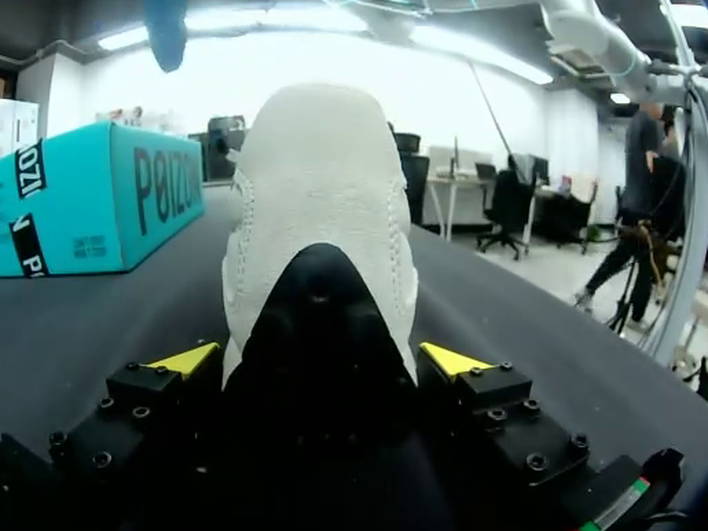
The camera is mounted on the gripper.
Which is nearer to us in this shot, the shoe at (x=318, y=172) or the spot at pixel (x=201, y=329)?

The shoe at (x=318, y=172) is the nearer one.

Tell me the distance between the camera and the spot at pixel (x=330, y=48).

Roughly 2.60 m from the viewpoint.

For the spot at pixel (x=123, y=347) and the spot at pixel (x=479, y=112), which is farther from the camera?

the spot at pixel (x=479, y=112)

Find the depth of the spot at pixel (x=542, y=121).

Close to 3.57 m.

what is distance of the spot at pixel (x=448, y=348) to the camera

It's roughly 0.15 m from the lens.

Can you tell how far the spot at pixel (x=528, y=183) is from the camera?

About 2.31 m from the camera.

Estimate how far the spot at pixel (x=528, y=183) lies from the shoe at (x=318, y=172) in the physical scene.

Approximately 2.85 m.

